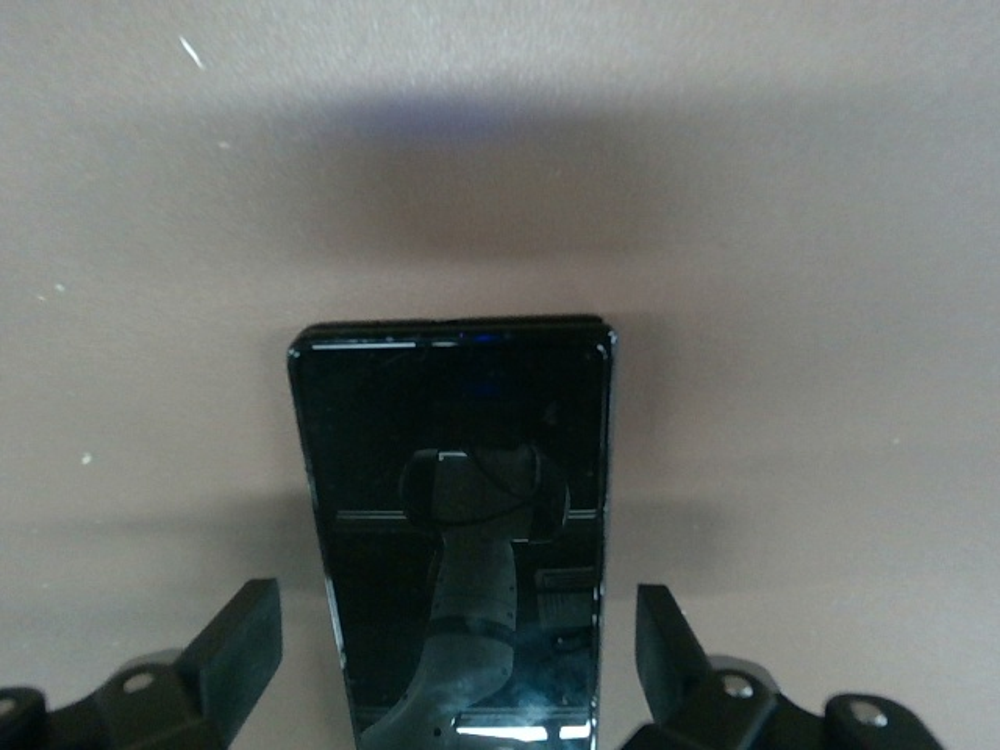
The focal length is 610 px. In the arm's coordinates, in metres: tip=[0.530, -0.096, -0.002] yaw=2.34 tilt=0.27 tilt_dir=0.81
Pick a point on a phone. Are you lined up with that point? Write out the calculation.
Phone: pixel (453, 433)
Spot straight below the gripper: (464, 597)
Gap right in the image ≈ 0.001 m
Gap up in the image ≈ 0.052 m
Image right, in the arm's axes = (cos(yaw), sin(yaw)) = (cos(2.34), sin(2.34)) = (-0.696, 0.718)
Image up, in the arm's axes = (-sin(yaw), cos(yaw)) = (-0.718, -0.696)
Move = gap right × image right + gap up × image up = 0.001 × (-0.696, 0.718) + 0.052 × (-0.718, -0.696) = (-0.038, -0.035) m
Target = tip + move = (0.530, -0.096) + (-0.038, -0.035) = (0.492, -0.131) m
Distance to move = √((-0.038)² + (-0.035)²) = 0.052 m
Lined up (within 0.02 m)? 0.052 ≥ 0.02, so no
